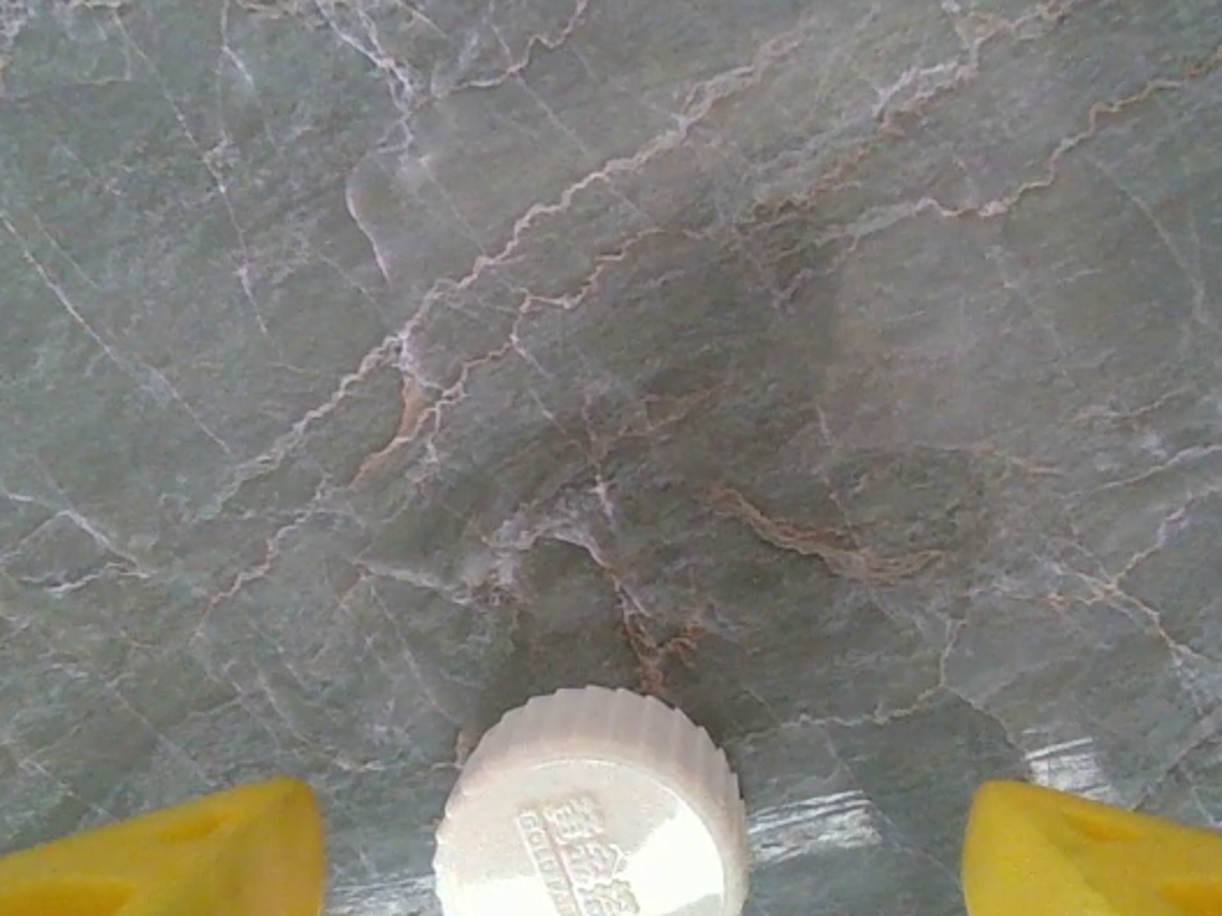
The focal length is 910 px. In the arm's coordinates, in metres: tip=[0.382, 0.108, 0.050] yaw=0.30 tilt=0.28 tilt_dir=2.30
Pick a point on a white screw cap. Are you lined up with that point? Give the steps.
White screw cap: at (592, 847)
Going straight down, the gripper lands at: (662, 734)
Error right in the image ~ -0.009 m
Error up in the image ~ -0.015 m
Image right, in the arm's axes = (cos(yaw), sin(yaw)) = (cos(0.30), sin(0.30)) = (0.955, 0.296)
Image up, in the arm's axes = (-sin(yaw), cos(yaw)) = (-0.296, 0.955)
Move = error right * image right + error up * image up = -0.009 * (0.955, 0.296) + (-0.015) * (-0.296, 0.955) = (-0.004, -0.017) m
Goal = tip + move = (0.382, 0.108) + (-0.004, -0.017) = (0.378, 0.091) m
Length of the move = sqrt((-0.004)**2 + (-0.017)**2) = 0.017 m
Lined up (within 0.02 m)? 0.017 < 0.02, so yes
